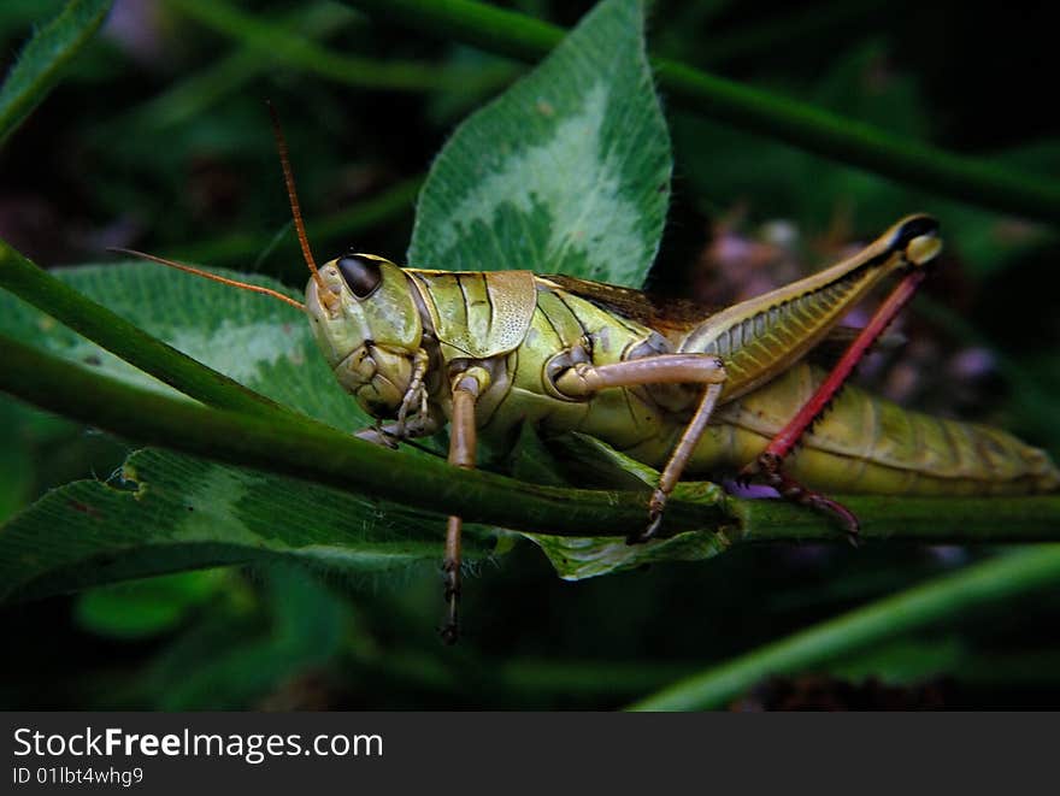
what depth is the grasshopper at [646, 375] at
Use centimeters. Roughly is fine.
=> Its depth is about 9 centimeters.
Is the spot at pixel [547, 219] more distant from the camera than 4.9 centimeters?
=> yes
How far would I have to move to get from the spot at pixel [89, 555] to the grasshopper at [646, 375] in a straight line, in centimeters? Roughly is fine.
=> Roughly 3 centimeters.
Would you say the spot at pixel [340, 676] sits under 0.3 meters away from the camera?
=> yes
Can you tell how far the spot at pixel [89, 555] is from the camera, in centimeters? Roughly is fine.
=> It's 7 centimeters away.
